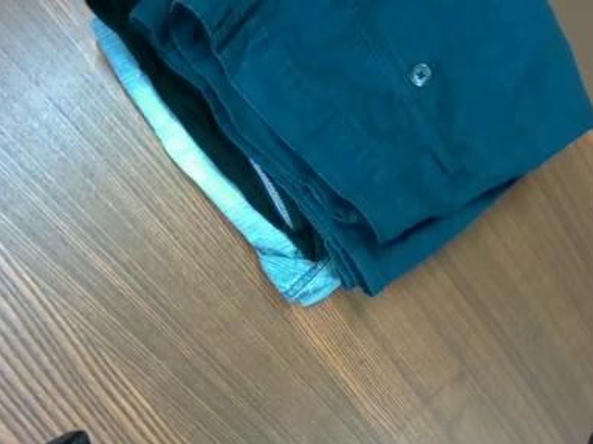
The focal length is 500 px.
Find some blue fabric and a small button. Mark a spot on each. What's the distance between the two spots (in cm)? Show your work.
Blue fabric: at (305, 279), depth ≈ 37.4 cm
Small button: at (420, 71), depth ≈ 35.8 cm
Difference in the image plane ≈ 17.0 cm
Depth difference = 37.4 - 35.8 = 1.6 cm
Distance = √(difference in the image plane² + depth difference²) = √(17.0² + 1.6²) = 17.1 cm
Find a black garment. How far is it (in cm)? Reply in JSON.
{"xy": [181, 98], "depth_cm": 34.1}
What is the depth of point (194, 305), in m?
0.38
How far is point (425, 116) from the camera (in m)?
0.36
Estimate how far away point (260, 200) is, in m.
0.36
